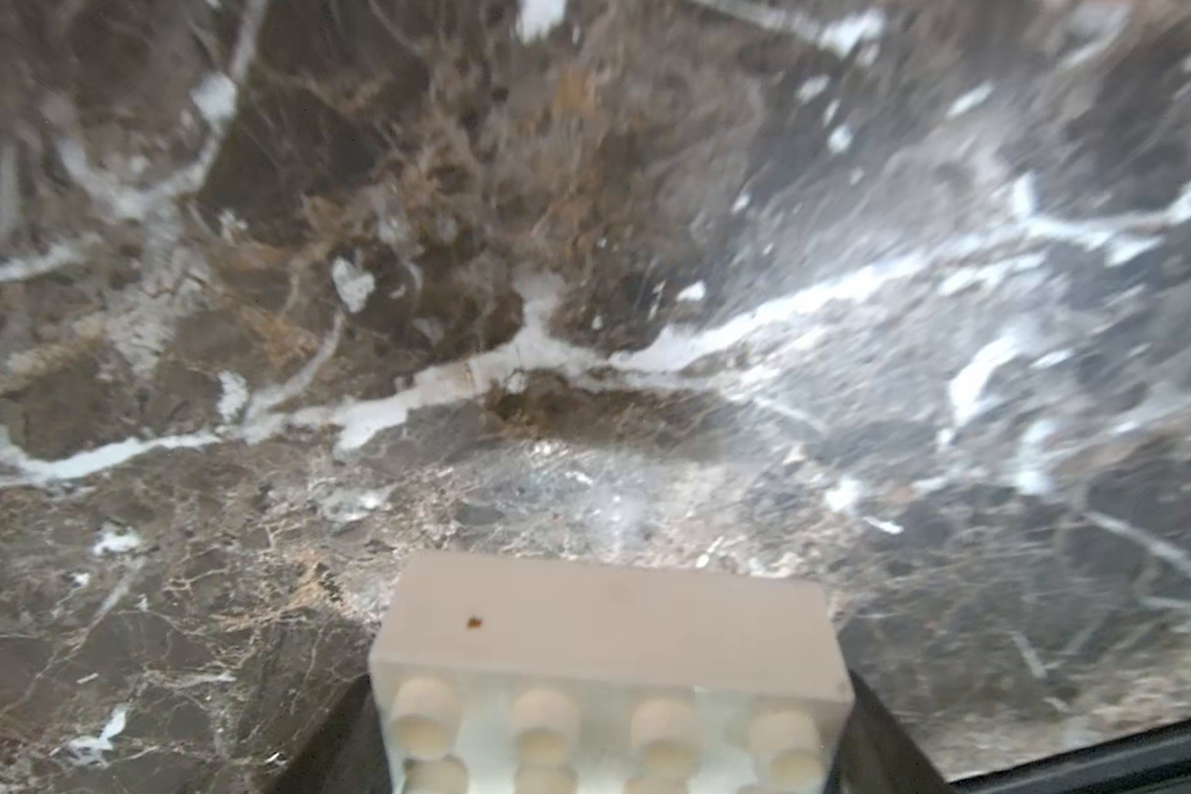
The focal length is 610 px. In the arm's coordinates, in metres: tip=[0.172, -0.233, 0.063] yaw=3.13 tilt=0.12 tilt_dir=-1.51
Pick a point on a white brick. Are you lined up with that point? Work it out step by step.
White brick: at (605, 644)
Spot straight below the gripper: (602, 710)
Gap right in the image ~ 0.001 m
Gap up in the image ~ 0.018 m
Image right, in the arm's axes = (cos(yaw), sin(yaw)) = (cos(3.13), sin(3.13)) = (-1.000, 0.012)
Image up, in the arm's axes = (-sin(yaw), cos(yaw)) = (-0.012, -1.000)
Move = gap right * image right + gap up * image up = 0.001 * (-1.000, 0.012) + 0.018 * (-0.012, -1.000) = (-0.001, -0.018) m
Goal = tip + move = (0.172, -0.233) + (-0.001, -0.018) = (0.171, -0.251) m
Distance to move = sqrt((-0.001)**2 + (-0.018)**2) = 0.018 m
Lined up (within 0.02 m)? 0.018 < 0.02, so yes
